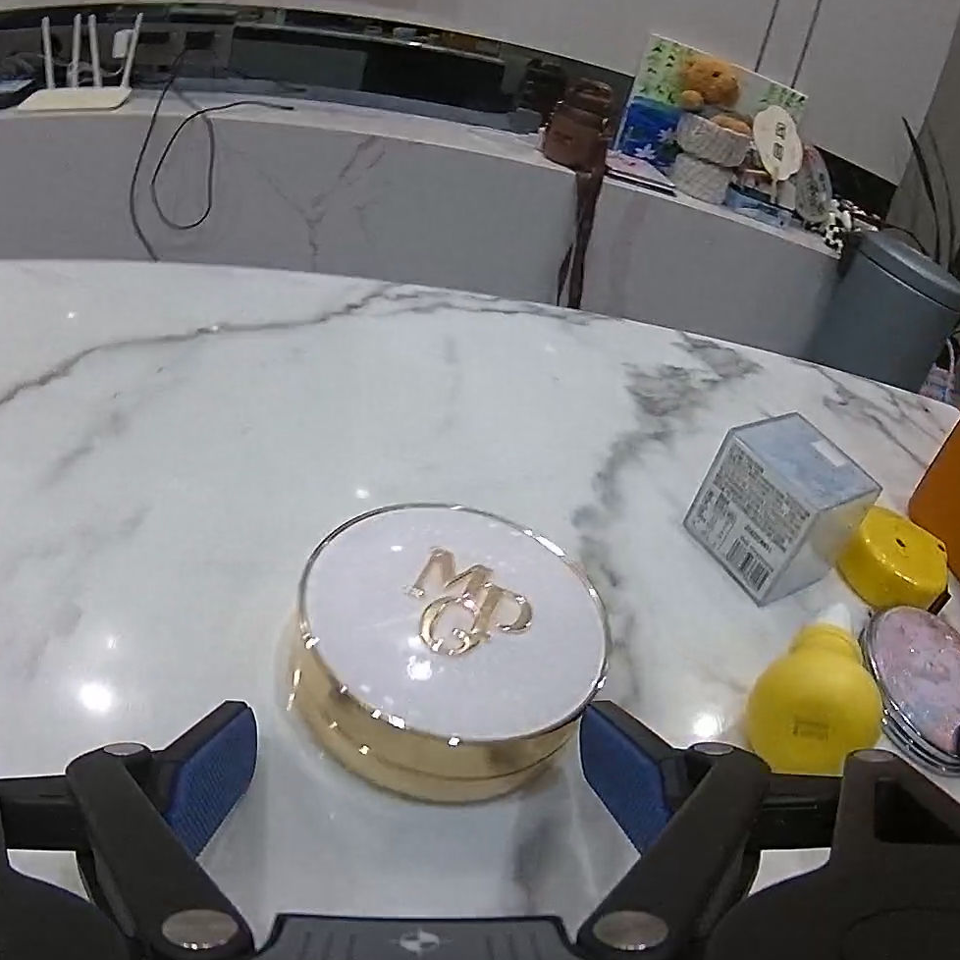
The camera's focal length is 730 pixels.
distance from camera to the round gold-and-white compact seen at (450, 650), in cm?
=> 16.1
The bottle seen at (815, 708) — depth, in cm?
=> 16.6
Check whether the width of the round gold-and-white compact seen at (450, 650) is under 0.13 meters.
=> yes
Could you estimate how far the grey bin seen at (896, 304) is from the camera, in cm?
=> 108.4
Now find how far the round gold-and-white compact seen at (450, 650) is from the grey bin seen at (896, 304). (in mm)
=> 1350
